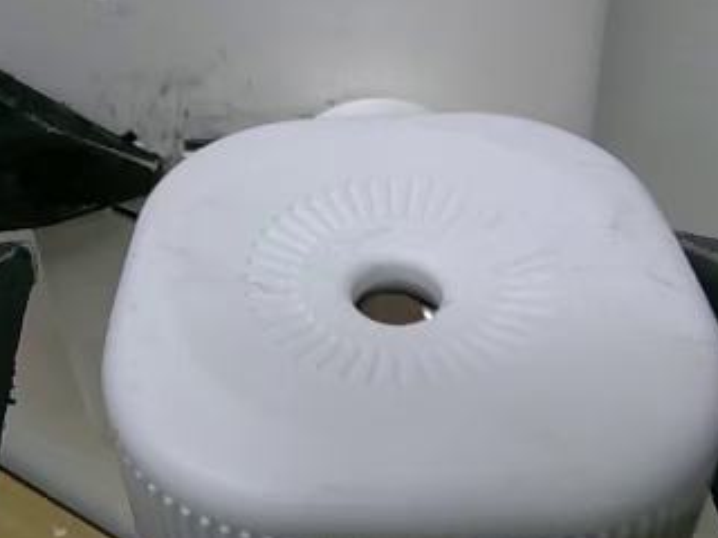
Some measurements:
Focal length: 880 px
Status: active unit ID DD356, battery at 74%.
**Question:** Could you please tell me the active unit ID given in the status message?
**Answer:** The active unit ID is DD356.

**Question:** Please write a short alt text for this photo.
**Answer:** Close-up of a white plastic object with rounded corners, with dark gripper parts at the edges of the view.

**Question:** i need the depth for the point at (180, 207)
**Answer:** 0.090 metres.

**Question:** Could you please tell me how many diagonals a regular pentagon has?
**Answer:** A regular pentagon has five diagonals.

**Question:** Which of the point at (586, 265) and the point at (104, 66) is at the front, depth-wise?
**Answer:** The point at (586, 265).

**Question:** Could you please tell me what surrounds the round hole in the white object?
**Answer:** A ring of short radiating ridges surrounds the hole.

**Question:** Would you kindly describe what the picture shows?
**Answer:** The picture shows a smooth white object with rounded corners and a round opening in its top, in front of a pale, scuffed surface, with dark gripper parts at the sides.

